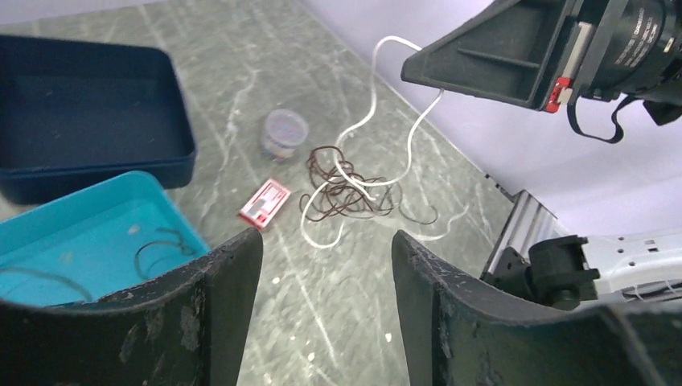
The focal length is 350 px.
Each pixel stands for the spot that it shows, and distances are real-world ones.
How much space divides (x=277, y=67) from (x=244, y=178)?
0.255 metres

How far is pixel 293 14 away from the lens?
2.406ft

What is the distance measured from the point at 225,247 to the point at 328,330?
328mm

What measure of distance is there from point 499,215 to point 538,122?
0.634 feet

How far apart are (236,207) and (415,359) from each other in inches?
14.78

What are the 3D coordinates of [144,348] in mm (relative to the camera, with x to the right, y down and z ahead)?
(-34, 27, 60)

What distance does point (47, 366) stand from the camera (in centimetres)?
4.5

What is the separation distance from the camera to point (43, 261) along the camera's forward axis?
0.327 meters

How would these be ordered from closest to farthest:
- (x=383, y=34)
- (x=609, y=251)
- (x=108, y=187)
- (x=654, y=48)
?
(x=654, y=48)
(x=108, y=187)
(x=609, y=251)
(x=383, y=34)

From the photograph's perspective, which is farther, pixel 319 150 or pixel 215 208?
pixel 319 150

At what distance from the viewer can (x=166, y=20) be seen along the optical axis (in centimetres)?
56.7

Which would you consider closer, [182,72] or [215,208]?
[215,208]

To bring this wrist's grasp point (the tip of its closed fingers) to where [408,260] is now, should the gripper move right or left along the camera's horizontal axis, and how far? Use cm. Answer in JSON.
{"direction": "right", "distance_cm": 2.8}

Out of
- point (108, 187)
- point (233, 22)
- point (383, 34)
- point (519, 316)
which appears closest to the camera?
point (519, 316)

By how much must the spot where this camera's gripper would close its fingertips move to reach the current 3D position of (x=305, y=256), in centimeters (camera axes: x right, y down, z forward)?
(-3.9, 6.1, 30.0)

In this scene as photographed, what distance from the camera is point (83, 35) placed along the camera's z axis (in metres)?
0.483

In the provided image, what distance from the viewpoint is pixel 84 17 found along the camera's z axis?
50.1 cm

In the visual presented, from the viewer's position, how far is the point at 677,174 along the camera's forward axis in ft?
1.912

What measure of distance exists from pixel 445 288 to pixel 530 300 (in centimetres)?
47.3

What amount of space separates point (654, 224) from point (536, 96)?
645mm

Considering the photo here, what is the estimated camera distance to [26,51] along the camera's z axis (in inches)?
15.45

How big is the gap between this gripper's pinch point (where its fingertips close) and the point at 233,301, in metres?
0.051

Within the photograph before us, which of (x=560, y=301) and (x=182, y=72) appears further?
(x=182, y=72)

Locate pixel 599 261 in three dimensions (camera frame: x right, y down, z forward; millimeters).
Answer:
(319, 82, 422)

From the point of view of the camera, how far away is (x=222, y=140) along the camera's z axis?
49.0cm

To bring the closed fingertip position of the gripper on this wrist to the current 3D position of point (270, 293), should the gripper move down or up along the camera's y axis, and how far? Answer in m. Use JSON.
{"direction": "down", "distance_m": 0.097}

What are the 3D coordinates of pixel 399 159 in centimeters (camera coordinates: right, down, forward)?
(10.7, -6.4, 62.9)
